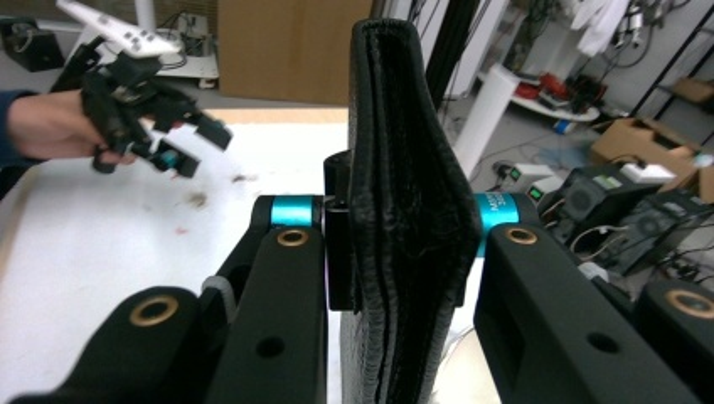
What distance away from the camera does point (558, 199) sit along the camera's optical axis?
1.574 m

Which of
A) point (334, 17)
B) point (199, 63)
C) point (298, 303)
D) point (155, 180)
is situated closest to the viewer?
point (298, 303)

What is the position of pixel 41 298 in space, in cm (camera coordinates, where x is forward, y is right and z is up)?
(31.7, -27.5, -8.5)

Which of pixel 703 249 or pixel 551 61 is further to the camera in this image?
pixel 551 61

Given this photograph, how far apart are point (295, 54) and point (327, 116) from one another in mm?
1204

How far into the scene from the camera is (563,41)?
2.685 meters

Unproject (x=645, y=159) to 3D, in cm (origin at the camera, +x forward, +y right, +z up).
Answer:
(221.1, 176.0, 25.9)

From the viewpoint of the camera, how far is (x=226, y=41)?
1.627 metres

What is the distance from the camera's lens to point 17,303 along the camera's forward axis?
1.017 ft

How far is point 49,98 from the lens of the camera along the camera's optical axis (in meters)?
0.336

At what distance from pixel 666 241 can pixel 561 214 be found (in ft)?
1.230

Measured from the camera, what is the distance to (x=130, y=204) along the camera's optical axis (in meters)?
0.419

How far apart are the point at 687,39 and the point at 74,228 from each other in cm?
370.5

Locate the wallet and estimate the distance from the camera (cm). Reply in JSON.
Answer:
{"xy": [408, 219], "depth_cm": 7.3}

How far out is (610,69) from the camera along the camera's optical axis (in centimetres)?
306.6

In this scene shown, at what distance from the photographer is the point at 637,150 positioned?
89.43 inches

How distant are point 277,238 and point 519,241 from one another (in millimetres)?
49

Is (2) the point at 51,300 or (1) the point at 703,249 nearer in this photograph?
(2) the point at 51,300
